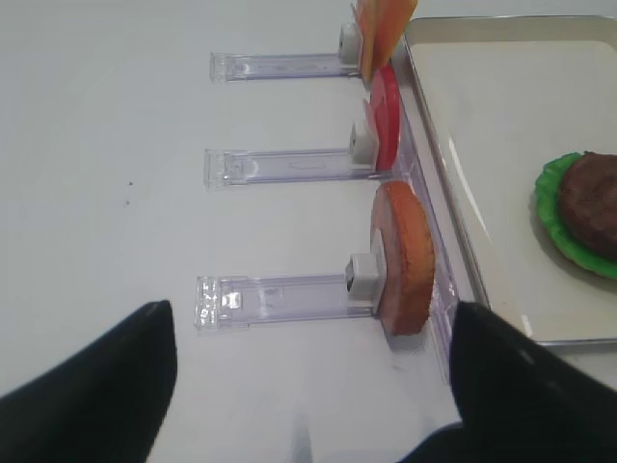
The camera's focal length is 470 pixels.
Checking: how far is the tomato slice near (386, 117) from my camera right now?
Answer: Approx. 36.1 cm.
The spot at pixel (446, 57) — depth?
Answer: Approx. 51.0 cm.
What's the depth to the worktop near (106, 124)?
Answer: Approx. 43.8 cm.
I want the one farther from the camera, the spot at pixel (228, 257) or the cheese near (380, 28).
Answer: The cheese near (380, 28).
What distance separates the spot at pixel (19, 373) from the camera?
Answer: Approx. 30.7 cm.
